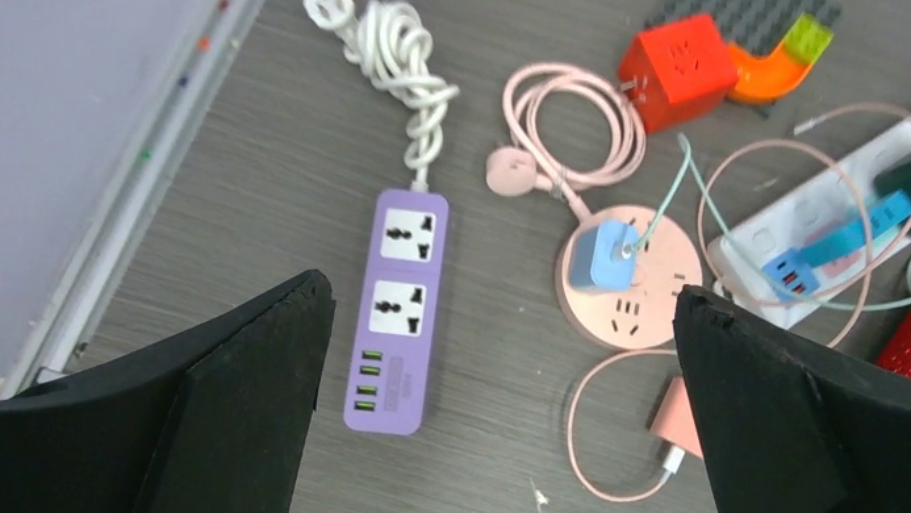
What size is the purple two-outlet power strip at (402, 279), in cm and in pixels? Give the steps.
Physical span ≈ 15.7 cm
Edges: (380, 432), (415, 193)
Apparent span = √((415 - 380)² + (432 - 193)²) = 242 px
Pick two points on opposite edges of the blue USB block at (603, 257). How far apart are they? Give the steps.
Physical span ≈ 4.4 cm
Edges: (599, 291), (608, 220)
Apparent span = √((608 - 599)² + (291 - 220)²) = 72 px
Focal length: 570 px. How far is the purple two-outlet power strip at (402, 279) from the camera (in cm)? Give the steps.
Depth = focal length · physical span / apparent span = 570 · 15.7 / 242 = 37.0 cm
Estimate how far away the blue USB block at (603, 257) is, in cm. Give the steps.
Depth = focal length · physical span / apparent span = 570 · 4.4 / 72 = 34.8 cm
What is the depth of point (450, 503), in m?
0.377
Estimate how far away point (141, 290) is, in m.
0.387
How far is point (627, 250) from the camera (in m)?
0.349
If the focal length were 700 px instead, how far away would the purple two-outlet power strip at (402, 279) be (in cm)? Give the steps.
Depth = focal length · physical span / apparent span = 700 · 15.7 / 242 = 45.4 cm
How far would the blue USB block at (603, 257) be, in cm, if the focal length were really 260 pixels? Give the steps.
Depth = focal length · physical span / apparent span = 260 · 4.4 / 72 = 15.9 cm
